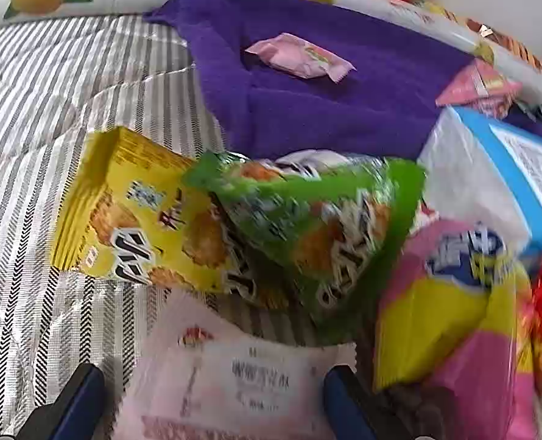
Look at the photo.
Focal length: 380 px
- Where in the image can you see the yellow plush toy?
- I can't spot any yellow plush toy.
- How far back from the lens is the point at (160, 216)? (Unit: millimetres)
- Approx. 107 mm
- Check whether the distance from the camera to the point at (401, 41) exceeds 230 mm. Yes or no?
- Yes
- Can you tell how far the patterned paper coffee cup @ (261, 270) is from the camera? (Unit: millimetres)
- I don't see any patterned paper coffee cup in this image.
- is there a green packet here
Yes or no?
- Yes
